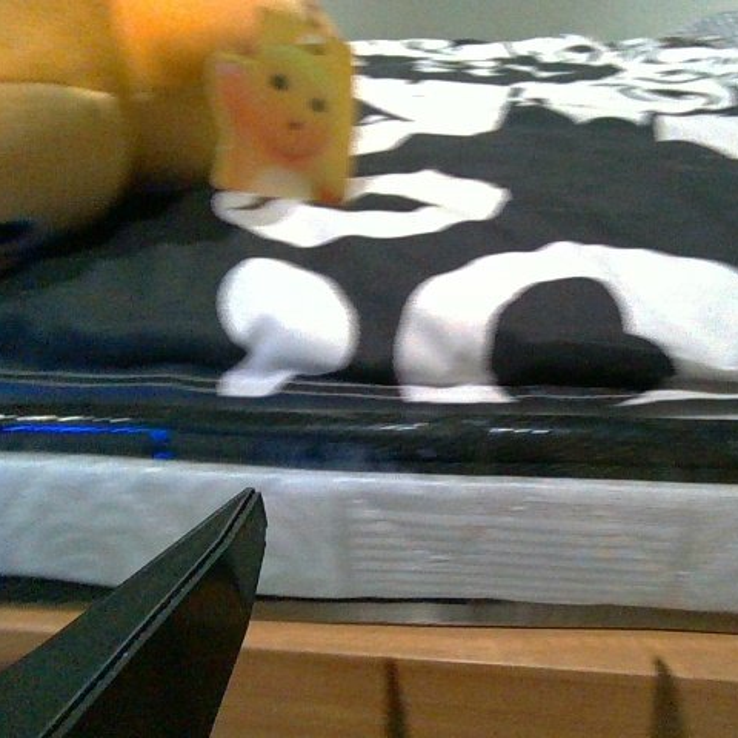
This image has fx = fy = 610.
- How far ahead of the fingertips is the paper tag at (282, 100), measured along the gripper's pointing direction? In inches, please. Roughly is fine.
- 7 in more.
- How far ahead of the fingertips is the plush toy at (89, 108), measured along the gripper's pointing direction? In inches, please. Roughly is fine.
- 6 in more.
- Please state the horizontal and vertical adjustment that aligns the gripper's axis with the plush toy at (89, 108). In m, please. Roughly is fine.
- You'd move 0.14 m left and 0.04 m up.
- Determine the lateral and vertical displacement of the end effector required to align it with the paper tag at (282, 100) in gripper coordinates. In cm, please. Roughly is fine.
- Move the gripper 8 cm left and 4 cm up.
